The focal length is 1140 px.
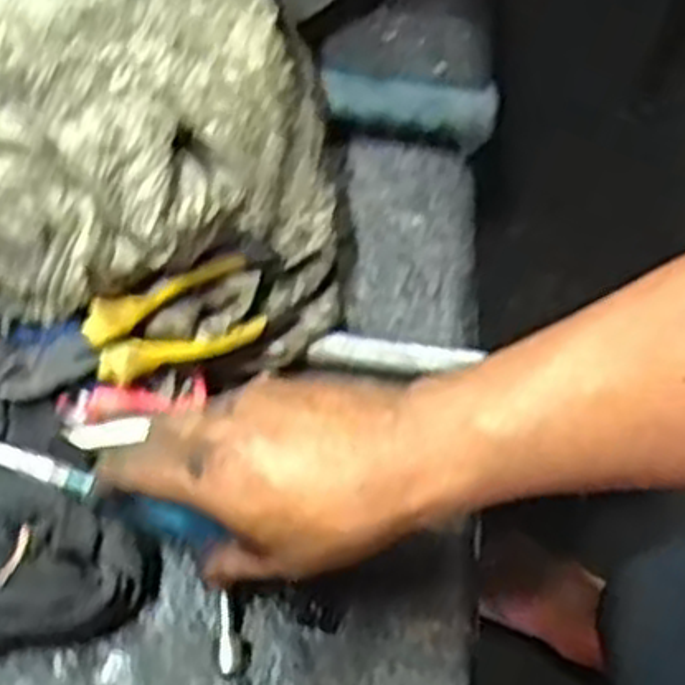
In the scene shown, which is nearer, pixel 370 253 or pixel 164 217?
pixel 164 217

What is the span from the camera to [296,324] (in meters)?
0.63

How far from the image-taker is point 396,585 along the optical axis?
609 millimetres

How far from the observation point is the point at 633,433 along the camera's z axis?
43.6cm

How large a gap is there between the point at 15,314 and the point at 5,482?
8.7 centimetres

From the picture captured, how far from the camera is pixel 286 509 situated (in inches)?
19.42

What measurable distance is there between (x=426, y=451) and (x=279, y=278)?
19.1 centimetres

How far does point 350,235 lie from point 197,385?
134 mm

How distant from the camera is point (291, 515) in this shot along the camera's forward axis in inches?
19.44

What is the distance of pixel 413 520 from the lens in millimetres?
486

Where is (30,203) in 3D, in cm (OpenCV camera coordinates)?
(-15.1, -6.7, 54.8)

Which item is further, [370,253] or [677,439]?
[370,253]

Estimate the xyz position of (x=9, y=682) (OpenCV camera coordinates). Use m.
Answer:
(-0.172, 0.175, 0.579)

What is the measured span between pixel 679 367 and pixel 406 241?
270 millimetres

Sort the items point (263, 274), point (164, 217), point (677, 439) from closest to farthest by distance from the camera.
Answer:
1. point (677, 439)
2. point (164, 217)
3. point (263, 274)

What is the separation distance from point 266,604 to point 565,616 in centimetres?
81.1

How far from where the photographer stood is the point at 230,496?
49.7 cm

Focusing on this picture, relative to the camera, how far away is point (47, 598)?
1.810 ft

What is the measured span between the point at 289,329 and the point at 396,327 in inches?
2.55

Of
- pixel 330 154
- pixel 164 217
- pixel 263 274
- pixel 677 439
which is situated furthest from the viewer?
pixel 330 154

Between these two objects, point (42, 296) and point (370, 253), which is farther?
point (370, 253)

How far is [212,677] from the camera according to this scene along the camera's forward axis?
589mm

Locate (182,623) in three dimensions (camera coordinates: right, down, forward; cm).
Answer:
(-8.4, 14.8, 59.8)
